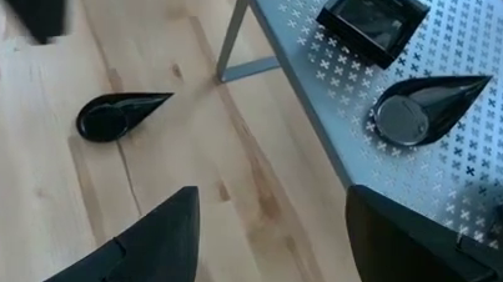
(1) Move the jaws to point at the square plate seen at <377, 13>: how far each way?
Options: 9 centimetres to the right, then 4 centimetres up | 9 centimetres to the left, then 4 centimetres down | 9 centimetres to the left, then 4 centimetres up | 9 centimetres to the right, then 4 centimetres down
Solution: 9 centimetres to the right, then 4 centimetres up
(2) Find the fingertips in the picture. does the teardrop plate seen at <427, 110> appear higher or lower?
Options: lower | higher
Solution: higher
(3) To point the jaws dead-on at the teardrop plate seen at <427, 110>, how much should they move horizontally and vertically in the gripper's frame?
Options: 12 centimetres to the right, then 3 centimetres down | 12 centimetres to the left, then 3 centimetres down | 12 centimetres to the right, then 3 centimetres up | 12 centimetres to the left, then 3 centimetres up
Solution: 12 centimetres to the right, then 3 centimetres down
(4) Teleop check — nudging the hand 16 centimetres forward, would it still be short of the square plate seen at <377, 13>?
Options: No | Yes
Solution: Yes
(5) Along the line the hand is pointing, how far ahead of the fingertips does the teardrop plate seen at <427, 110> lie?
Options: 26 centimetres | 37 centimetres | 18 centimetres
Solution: 18 centimetres
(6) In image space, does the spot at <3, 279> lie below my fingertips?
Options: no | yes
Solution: yes
